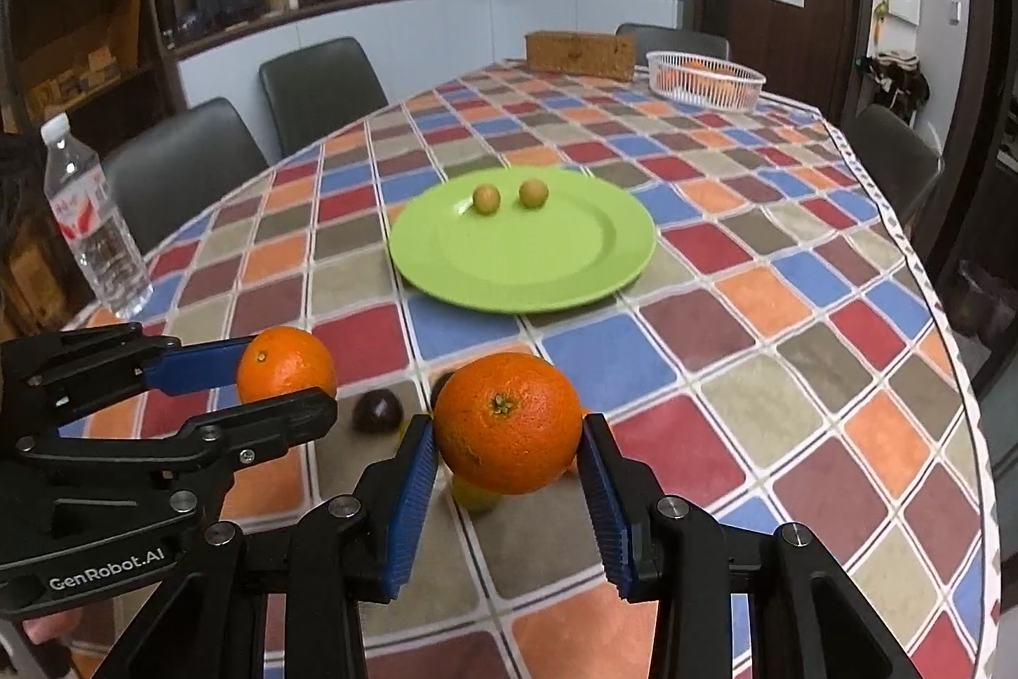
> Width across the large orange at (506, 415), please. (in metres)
0.039 m
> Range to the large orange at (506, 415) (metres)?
0.105 m
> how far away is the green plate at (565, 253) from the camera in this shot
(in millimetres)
348 mm
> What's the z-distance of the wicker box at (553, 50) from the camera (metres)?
0.890 m
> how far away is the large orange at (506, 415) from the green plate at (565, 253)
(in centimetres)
25.7 cm
